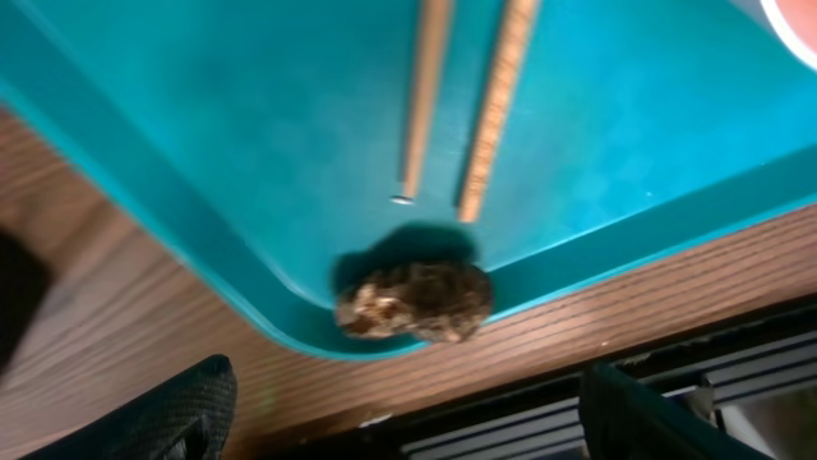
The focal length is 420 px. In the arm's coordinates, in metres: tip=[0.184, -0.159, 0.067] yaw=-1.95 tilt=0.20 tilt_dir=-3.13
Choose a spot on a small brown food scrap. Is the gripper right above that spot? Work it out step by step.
Small brown food scrap: at (424, 299)
Going straight down, the gripper lands at: (393, 204)
Gap right in the image ≈ 0.009 m
Gap up in the image ≈ -0.025 m
Image right, in the arm's axes = (cos(yaw), sin(yaw)) = (cos(-1.95), sin(-1.95)) = (-0.370, -0.929)
Image up, in the arm's axes = (-sin(yaw), cos(yaw)) = (0.929, -0.370)
Move = gap right * image right + gap up * image up = 0.009 * (-0.370, -0.929) + (-0.025) * (0.929, -0.370) = (-0.027, 0.001) m
Goal = tip + move = (0.184, -0.159) + (-0.027, 0.001) = (0.157, -0.158) m
Distance to move = sqrt((-0.027)^2 + 0.001^2) = 0.027 m
Lined up (within 0.02 m)? 0.027 >= 0.02, so no
